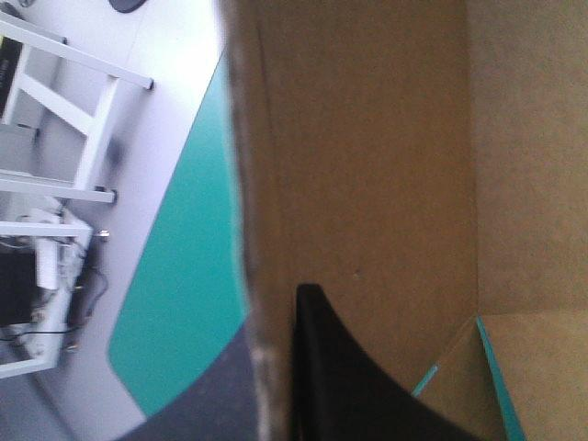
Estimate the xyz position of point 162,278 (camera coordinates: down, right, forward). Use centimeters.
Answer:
(12.1, -19.3, 68.3)

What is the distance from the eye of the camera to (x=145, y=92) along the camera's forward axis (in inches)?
109.11

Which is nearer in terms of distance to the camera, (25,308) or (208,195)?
(208,195)

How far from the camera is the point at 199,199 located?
0.643m

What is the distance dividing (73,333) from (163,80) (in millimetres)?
1806

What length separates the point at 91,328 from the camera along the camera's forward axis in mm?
2947

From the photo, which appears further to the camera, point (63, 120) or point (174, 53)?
point (63, 120)

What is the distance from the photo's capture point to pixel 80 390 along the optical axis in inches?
117.82

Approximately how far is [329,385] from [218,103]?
59.9cm

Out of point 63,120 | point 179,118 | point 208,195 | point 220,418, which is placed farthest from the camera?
point 63,120

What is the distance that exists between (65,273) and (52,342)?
0.501 meters

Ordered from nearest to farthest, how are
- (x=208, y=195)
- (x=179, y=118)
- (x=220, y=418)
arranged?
(x=220, y=418), (x=208, y=195), (x=179, y=118)

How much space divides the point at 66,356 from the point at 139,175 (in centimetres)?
142.8

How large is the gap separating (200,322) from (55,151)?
3.424 metres

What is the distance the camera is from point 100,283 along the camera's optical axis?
9.543 ft

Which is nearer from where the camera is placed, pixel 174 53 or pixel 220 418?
pixel 220 418

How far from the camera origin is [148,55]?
279.5cm

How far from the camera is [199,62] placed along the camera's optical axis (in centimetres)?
247.5

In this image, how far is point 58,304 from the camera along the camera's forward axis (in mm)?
2916

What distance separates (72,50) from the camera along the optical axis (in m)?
2.325

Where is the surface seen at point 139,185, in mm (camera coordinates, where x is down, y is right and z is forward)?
(-80, -908, 2727)

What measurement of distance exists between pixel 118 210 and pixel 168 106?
2.447 feet

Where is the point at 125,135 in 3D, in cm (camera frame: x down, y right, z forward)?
(-39.6, -103.9, 286.5)
